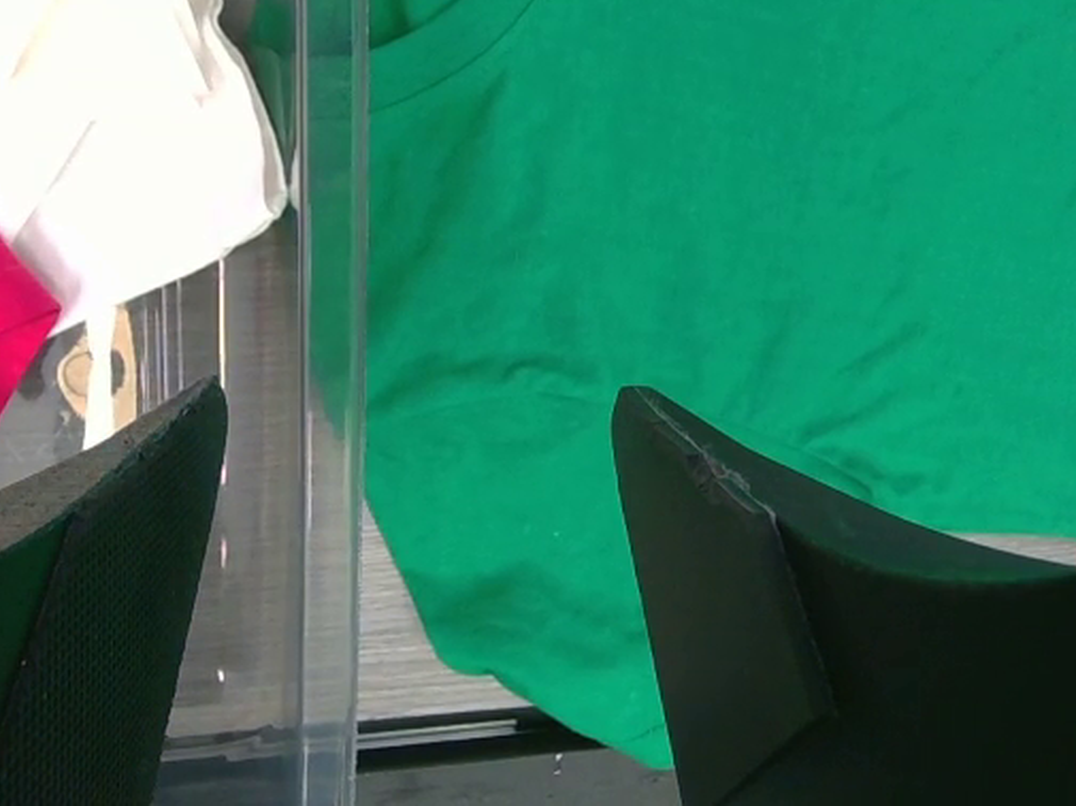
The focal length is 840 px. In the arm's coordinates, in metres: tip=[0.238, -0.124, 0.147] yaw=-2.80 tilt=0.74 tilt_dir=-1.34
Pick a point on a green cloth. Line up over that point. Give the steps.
Green cloth: pixel (748, 69)
Going straight down, the gripper lands at: (387, 297)
Gap right in the picture ≈ 0.121 m
Gap up in the picture ≈ 0.077 m
Picture right, in the arm's axes = (cos(yaw), sin(yaw)) = (cos(-2.80), sin(-2.80)) = (-0.942, -0.335)
Picture up, in the arm's axes = (-sin(yaw), cos(yaw)) = (0.335, -0.942)
Move = gap right * picture right + gap up * picture up = 0.121 * (-0.942, -0.335) + 0.077 * (0.335, -0.942) = (-0.088, -0.113) m
Target = tip + move = (0.238, -0.124) + (-0.088, -0.113) = (0.150, -0.237) m
Distance to move = sqrt((-0.088)^2 + (-0.113)^2) = 0.143 m
Lined up before the move (within 0.02 m)? 0.143 >= 0.02, so no
